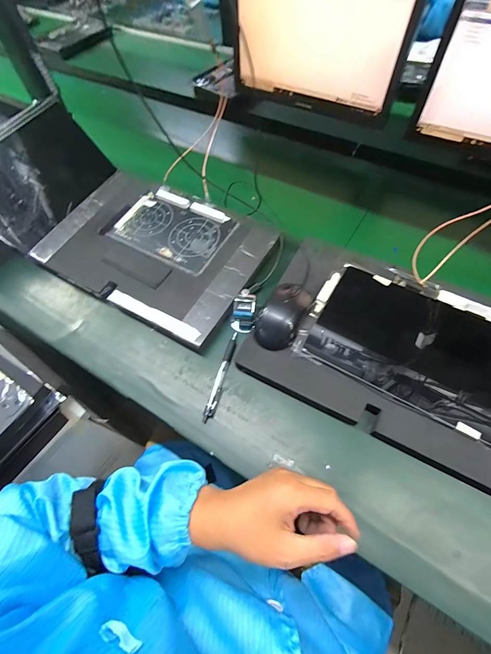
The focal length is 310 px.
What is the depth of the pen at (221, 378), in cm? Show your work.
Edge pixels: (237, 332), (205, 423)
Physical size parallel to the image plane: about 14.2 cm
Size in pixels = sqrt((237 - 205)^2 + (423 - 332)^2) = 96 px
Distance = focal length * physical size / size in pixels = 310 * 14.2 / 96 = 45.9 cm
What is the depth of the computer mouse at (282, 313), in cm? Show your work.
Edge pixels: (299, 284), (264, 348)
Physical size parallel to the image plane: about 10.8 cm
Size in pixels = sqrt((299 - 264)^2 + (348 - 284)^2) = 73 px
Distance = focal length * physical size / size in pixels = 310 * 10.8 / 73 = 45.9 cm
